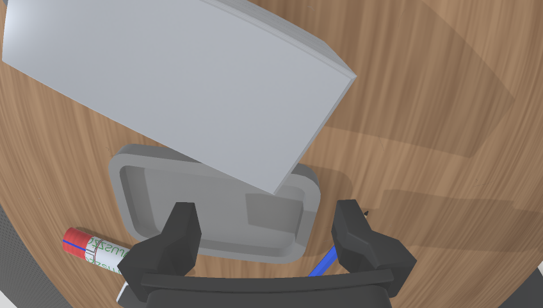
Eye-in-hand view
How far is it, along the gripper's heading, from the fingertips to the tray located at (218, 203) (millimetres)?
17 millimetres
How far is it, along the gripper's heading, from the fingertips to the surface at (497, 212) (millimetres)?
7 millimetres
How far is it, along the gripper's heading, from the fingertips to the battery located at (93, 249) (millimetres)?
12 millimetres
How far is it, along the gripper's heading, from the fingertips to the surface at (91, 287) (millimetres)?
32 millimetres
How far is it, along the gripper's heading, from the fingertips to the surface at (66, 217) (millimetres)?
29 millimetres
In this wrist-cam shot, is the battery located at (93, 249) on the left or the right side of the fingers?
Left
